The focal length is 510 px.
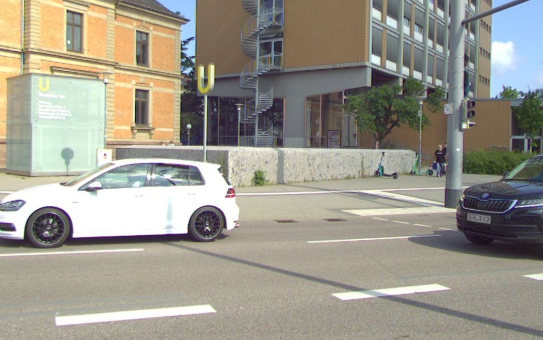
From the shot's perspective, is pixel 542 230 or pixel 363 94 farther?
pixel 363 94

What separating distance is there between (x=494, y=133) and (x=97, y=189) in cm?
3639

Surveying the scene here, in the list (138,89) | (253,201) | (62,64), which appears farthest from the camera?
(138,89)

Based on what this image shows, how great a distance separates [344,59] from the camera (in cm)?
4018

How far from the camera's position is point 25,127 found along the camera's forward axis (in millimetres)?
20392

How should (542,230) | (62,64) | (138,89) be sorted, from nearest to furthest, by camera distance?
(542,230) < (62,64) < (138,89)

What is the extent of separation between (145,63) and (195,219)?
30272 millimetres

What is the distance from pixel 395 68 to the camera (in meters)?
45.2

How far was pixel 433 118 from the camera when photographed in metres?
40.9

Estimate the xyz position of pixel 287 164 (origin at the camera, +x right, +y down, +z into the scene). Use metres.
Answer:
(0.64, -0.23, 21.05)

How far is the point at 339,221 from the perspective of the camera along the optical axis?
1216 centimetres

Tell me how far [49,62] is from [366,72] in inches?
899

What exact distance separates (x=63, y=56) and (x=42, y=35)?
1705mm

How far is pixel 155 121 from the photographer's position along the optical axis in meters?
37.7

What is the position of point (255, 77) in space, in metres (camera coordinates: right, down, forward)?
(-1.39, -7.47, 42.63)

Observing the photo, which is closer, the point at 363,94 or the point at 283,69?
the point at 363,94

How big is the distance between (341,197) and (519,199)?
345 inches

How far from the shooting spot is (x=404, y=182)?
22.2 metres

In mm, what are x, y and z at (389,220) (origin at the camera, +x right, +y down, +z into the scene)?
(2793, 1152, 12371)

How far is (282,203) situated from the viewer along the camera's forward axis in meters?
14.8

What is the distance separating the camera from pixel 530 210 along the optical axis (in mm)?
8020

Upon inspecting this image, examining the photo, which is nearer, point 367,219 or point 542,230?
point 542,230

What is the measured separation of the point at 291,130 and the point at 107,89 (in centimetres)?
1642
